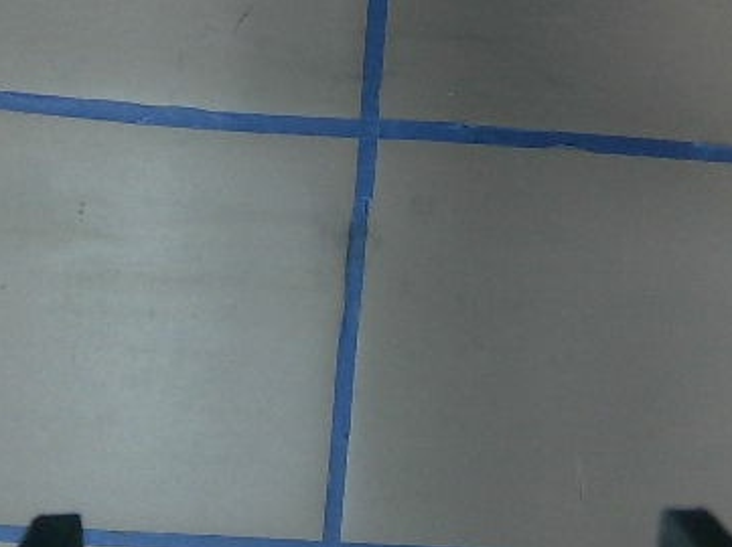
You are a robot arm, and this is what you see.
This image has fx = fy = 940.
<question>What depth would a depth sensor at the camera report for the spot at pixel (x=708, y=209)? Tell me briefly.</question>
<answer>0.525 meters from the camera.</answer>
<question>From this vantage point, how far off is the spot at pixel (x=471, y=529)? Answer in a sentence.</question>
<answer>It's about 0.551 meters away.</answer>
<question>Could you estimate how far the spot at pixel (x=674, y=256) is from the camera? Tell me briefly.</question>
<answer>About 0.528 meters from the camera.</answer>
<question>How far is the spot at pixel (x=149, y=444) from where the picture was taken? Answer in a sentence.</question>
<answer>I'd say 0.515 meters.</answer>
